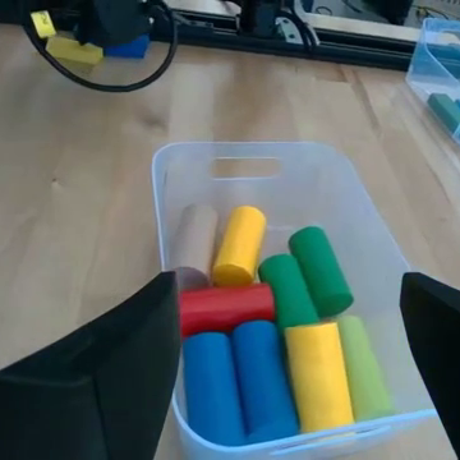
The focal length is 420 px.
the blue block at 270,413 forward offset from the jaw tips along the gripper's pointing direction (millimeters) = 72
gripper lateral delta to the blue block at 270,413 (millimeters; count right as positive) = -2
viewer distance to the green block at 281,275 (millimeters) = 279
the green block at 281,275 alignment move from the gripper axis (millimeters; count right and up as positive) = [8, -72]
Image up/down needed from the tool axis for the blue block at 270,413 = down
